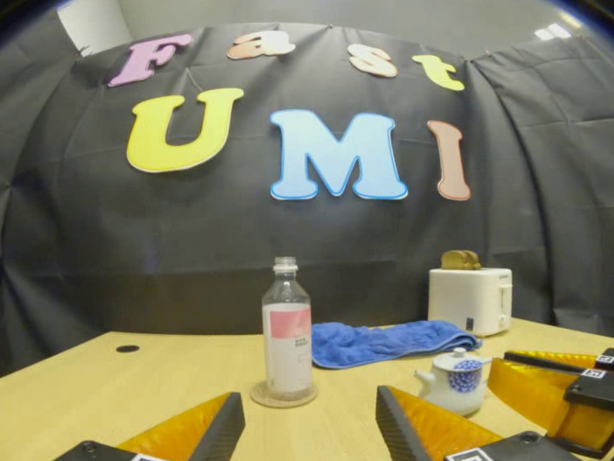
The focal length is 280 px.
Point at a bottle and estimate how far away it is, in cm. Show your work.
Position in the image: (287, 327)
Endpoints: (263, 329), (311, 327)
Size in the image = √((311 - 263)² + (329 - 327)²) = 48 px
Physical size ≈ 6.2 cm
Depth = focal length × physical size / size in the image = 280 × 6.2 / 48 = 36.2 cm
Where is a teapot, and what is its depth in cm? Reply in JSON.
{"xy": [455, 378], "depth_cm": 25.2}
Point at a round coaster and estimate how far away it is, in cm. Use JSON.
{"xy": [260, 395], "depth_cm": 37.4}
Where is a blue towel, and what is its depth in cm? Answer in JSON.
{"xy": [350, 347], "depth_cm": 54.2}
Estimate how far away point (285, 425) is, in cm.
29.4
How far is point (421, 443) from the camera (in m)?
0.079
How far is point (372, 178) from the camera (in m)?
0.715
